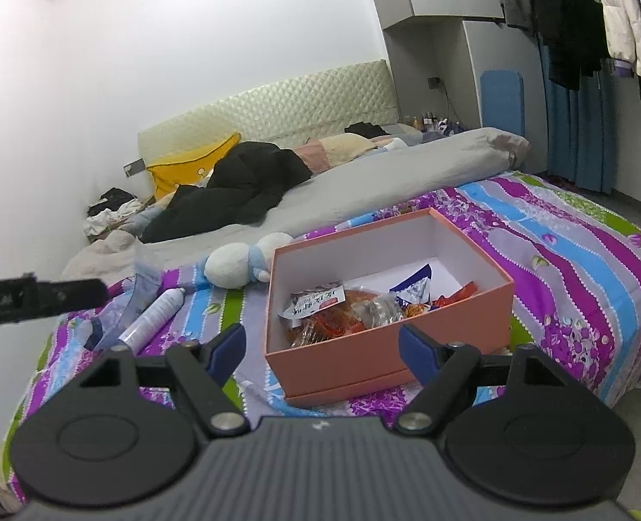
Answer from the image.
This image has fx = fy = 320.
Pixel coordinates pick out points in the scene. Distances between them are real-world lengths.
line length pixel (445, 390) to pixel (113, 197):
95.8 inches
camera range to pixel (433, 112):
84.5 inches
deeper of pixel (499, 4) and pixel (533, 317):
pixel (499, 4)
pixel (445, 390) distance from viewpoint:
2.7 inches
